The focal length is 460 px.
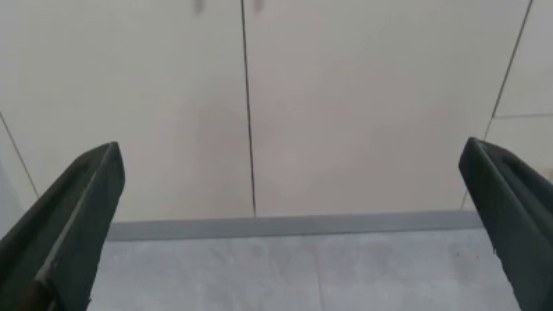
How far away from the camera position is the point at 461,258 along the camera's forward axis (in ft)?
3.23

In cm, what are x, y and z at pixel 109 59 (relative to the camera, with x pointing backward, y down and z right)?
(-68.9, -14.8, -25.7)

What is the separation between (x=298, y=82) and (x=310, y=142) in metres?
0.12

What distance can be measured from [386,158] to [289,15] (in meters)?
0.34

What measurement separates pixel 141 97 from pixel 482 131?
0.60 meters

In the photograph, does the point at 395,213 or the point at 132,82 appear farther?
the point at 395,213

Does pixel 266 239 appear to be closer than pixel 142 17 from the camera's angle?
No

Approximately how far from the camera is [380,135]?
31.97 inches

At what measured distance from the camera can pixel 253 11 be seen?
658 millimetres

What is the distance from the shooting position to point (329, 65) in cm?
71.9

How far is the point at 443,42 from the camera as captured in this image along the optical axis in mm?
705

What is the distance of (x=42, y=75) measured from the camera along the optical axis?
69.7 centimetres

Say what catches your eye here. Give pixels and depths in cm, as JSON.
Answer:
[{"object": "double cupboard doors", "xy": [234, 46], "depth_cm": 69.1}]

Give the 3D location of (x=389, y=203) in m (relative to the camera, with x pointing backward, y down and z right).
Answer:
(-0.925, 0.098, 0.230)

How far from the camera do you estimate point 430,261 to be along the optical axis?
983mm

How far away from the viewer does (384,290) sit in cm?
92.7

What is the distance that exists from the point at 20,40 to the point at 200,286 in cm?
57.4

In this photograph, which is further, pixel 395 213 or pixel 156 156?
pixel 395 213
